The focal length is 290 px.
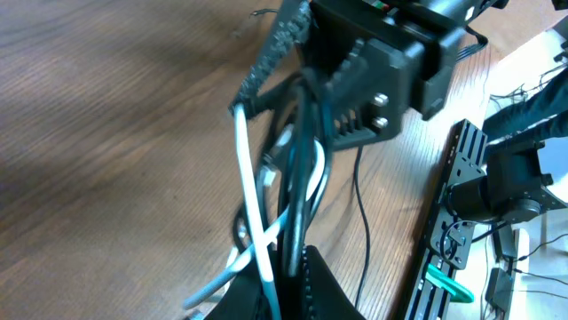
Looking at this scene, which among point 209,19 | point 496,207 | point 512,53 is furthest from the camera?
point 512,53

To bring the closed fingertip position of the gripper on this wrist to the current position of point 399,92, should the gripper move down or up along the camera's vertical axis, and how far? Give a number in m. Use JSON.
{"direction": "up", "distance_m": 0.067}

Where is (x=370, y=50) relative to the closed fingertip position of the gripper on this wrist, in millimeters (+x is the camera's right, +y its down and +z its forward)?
(40, -85, 39)

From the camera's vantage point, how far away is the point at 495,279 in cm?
161.9

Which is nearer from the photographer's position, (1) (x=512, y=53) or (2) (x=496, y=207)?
(2) (x=496, y=207)

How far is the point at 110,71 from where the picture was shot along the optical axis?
14.93 inches

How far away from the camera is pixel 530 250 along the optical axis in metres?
1.836

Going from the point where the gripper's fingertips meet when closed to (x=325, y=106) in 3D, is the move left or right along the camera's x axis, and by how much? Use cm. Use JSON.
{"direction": "right", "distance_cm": 2.0}

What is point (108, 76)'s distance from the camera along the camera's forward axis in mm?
376

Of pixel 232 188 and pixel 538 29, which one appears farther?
pixel 538 29

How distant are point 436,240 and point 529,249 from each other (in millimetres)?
2006

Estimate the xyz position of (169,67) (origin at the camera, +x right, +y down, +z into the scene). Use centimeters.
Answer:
(-16.7, -13.4, 41.2)

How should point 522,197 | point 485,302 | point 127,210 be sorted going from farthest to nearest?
1. point 485,302
2. point 522,197
3. point 127,210

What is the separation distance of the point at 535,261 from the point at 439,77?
2.327 metres

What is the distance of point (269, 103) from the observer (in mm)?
186

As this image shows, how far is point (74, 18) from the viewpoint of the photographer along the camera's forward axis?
1.279 feet

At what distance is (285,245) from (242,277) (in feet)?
0.060

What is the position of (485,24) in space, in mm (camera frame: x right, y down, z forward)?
(518, -352, 739)

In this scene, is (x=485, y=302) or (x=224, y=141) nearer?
(x=224, y=141)

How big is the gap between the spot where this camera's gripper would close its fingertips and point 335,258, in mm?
317

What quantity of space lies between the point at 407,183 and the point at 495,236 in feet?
5.689

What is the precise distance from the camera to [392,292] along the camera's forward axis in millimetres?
400

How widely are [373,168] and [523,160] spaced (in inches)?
7.57

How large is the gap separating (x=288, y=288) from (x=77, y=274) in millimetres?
304

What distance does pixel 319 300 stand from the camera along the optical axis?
0.064 meters

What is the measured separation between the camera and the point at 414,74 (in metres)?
0.140

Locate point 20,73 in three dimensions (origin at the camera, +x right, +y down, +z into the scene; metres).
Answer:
(-0.316, -0.104, 0.340)
